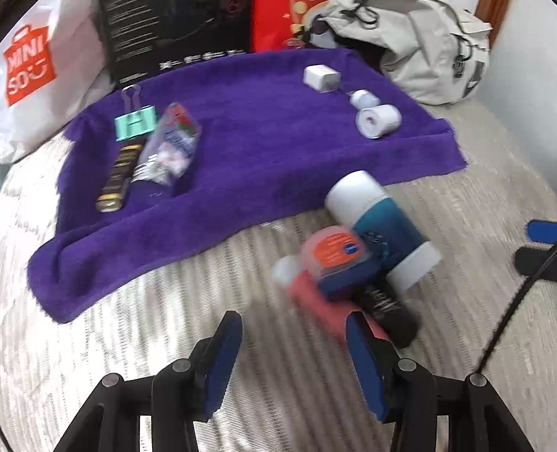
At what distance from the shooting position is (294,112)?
0.761ft

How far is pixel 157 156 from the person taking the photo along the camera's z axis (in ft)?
0.493

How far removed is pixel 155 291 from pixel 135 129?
16.5 centimetres

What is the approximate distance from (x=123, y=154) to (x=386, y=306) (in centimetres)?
23.1

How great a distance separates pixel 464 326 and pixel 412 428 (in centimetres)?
12.6

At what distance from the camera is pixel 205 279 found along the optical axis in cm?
14.3

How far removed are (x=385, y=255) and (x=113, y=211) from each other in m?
0.189

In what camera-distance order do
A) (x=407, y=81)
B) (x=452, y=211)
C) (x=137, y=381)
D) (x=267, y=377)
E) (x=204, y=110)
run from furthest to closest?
(x=407, y=81) → (x=204, y=110) → (x=452, y=211) → (x=267, y=377) → (x=137, y=381)

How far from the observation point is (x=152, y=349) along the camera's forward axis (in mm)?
118

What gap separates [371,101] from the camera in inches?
8.89

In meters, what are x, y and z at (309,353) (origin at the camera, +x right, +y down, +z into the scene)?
(0.016, 0.068, 0.121)

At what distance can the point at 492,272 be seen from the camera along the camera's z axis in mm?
148

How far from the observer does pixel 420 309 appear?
0.134 meters

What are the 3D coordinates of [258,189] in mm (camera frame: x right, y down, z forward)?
(-12, -21, 140)

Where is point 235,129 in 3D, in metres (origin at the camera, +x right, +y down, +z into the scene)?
(-0.039, -0.087, 0.213)

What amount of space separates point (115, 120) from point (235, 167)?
16.7 centimetres

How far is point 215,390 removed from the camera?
0.231ft

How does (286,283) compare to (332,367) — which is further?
(286,283)

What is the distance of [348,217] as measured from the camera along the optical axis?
5.63 inches

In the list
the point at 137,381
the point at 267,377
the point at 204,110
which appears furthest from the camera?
the point at 204,110

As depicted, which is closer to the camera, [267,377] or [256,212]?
[267,377]

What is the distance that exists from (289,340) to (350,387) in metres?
0.043

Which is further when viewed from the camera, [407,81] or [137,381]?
[407,81]
